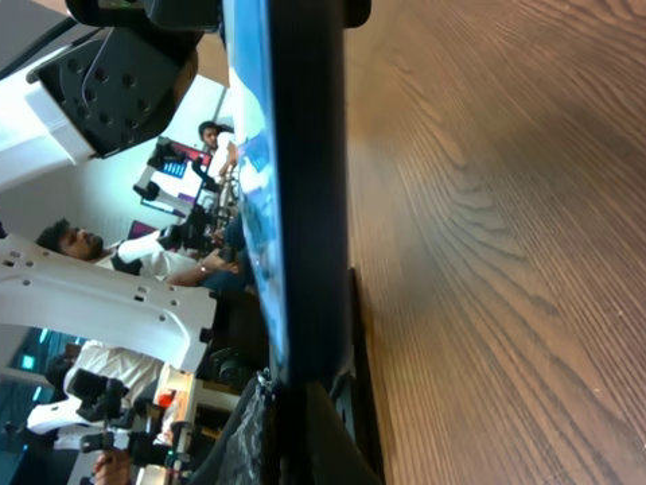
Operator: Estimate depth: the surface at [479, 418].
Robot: 30.0cm
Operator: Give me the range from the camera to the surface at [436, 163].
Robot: 46.8cm
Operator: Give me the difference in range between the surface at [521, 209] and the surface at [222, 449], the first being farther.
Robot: 26.6cm
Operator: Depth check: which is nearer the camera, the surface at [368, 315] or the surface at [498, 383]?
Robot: The surface at [498, 383]
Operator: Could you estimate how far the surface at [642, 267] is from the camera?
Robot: 23.4cm
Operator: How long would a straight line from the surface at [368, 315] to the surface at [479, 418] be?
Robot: 20.8cm
